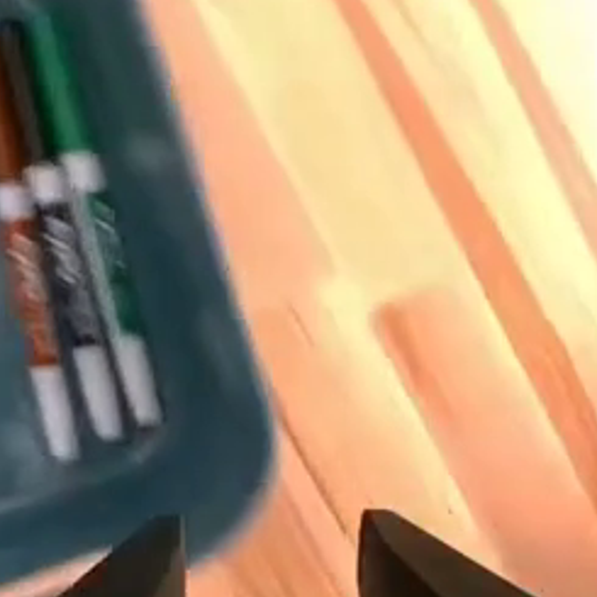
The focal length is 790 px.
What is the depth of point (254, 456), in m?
0.208
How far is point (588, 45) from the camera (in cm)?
28.4
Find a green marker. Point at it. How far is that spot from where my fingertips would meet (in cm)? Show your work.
Where the fingertips would meet: pixel (281, 541), depth ≈ 10.9 cm
Green marker: pixel (57, 86), depth ≈ 24.9 cm
Ahead = object depth - fingertip depth = 24.9 - 10.9 = 14.0 cm
Right of the fingertips ≈ -5.7 cm
Down from the fingertips ≈ -12.0 cm
Total distance = sqrt(ahead^2 + right^2 + down^2) = sqrt(14.0^2 + (-5.7)^2 + (-12.0)^2) = 19.3 cm
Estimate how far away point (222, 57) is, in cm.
26.7
